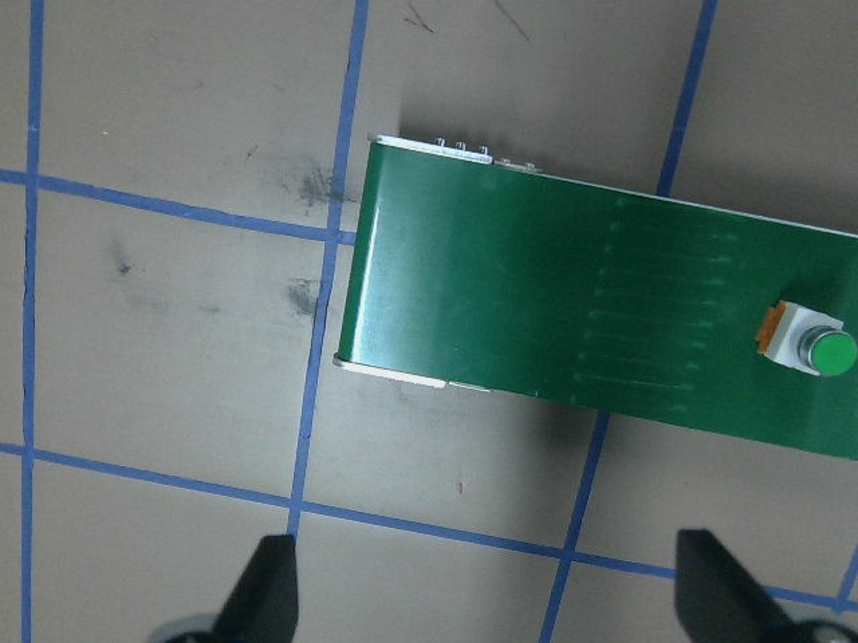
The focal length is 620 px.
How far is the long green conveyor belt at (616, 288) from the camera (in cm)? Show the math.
Actual span ≈ 14.5 cm
Endpoints: (594, 408), (634, 193)
Span in pixels = √((634 − 594)² + (408 − 193)²) = 219 px
Distance = focal length × actual span / span in pixels = 620 × 14.5 / 219 = 41.1 cm
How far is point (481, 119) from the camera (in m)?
0.46
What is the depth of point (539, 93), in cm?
45.0
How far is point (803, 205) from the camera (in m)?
0.46
